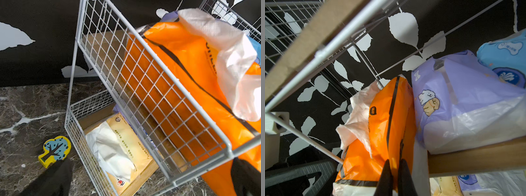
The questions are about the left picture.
Going 0.29 m along the direction the fingers point: short of the pale yellow pack at (135, 143) still? (yes/no)
Answer: no
To point the jaws dead-on at the tissue at (233, 67), how much should they move horizontally and vertically in the tool frame? Reply in plain English.
Answer: It needs 0.060 m to the right and 0.039 m up.
What's the approach distance from the fingertips to the tissue at (233, 67)? Reply in plain English.
Answer: About 0.050 m.
Does the end effector need a leftward or rightward shift to align with the pale yellow pack at (135, 143)? Reply in plain English.
Answer: Easy: left.
